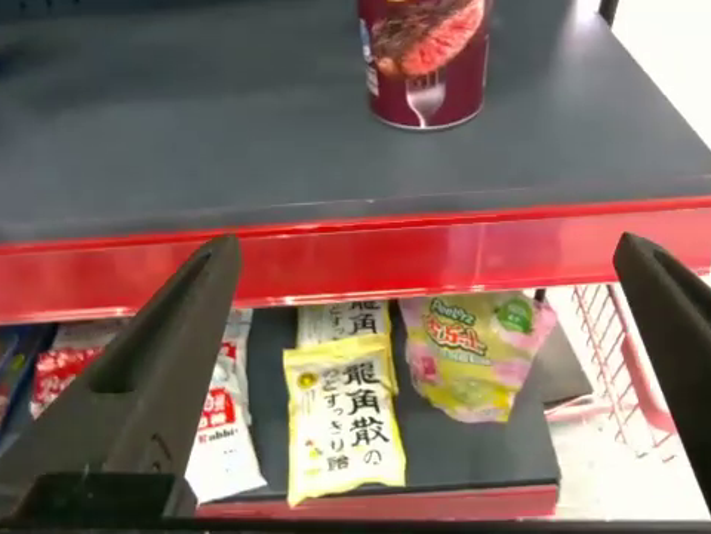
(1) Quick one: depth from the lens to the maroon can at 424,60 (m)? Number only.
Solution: 0.270
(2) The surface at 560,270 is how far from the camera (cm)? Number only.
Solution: 27.6
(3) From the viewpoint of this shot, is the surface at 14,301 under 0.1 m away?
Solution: No.
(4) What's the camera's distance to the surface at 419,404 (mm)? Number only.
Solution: 608
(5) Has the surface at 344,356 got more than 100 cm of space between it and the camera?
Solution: No.
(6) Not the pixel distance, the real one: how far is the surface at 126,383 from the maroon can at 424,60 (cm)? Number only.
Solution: 24.4
